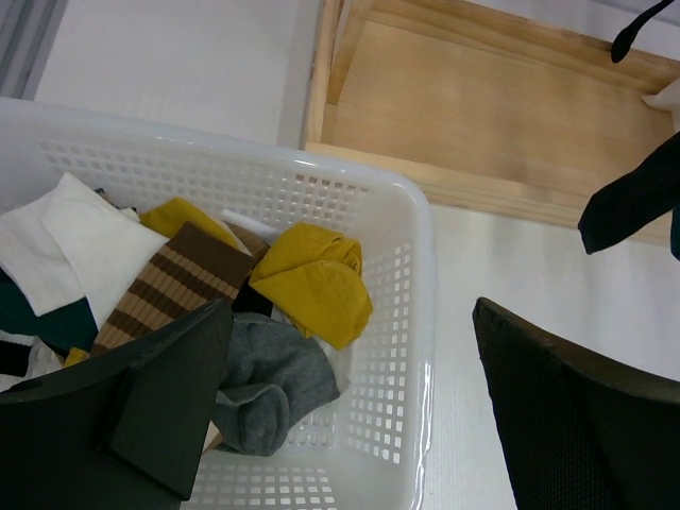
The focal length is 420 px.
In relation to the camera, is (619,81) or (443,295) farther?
(619,81)

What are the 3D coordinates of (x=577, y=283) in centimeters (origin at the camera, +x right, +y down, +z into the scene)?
(26.0, 3.1, 46.1)

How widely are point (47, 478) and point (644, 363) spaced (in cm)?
54.7

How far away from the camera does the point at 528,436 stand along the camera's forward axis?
10.2 centimetres

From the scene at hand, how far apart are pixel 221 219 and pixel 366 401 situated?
0.20 m

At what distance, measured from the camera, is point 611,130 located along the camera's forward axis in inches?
20.85

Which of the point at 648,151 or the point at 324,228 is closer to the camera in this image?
the point at 324,228

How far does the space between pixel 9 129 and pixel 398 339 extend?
0.31 m

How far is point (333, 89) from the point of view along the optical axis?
1.403 ft

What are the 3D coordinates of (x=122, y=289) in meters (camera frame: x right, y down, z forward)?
(-0.168, 0.026, 0.311)

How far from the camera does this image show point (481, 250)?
1.463 feet

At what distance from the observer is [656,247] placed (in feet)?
1.64

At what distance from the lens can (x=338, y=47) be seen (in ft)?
1.22

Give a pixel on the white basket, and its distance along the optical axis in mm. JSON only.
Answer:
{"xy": [420, 266], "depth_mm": 312}

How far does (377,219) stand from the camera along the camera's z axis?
0.35 m

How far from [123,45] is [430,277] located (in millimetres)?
386

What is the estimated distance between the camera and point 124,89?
1.332 ft

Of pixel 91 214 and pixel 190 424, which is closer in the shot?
pixel 190 424
